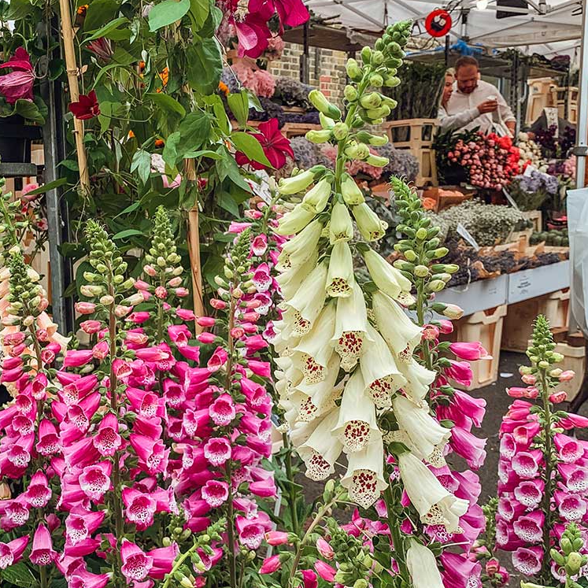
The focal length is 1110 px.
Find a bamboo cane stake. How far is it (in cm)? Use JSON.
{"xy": [67, 32], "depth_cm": 136.6}
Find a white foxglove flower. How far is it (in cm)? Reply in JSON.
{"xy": [352, 328], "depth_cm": 71.9}
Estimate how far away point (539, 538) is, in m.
0.986
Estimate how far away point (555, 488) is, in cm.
97.9
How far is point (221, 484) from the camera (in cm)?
102.4
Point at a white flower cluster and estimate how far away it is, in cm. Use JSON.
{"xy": [356, 350], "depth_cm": 73.0}
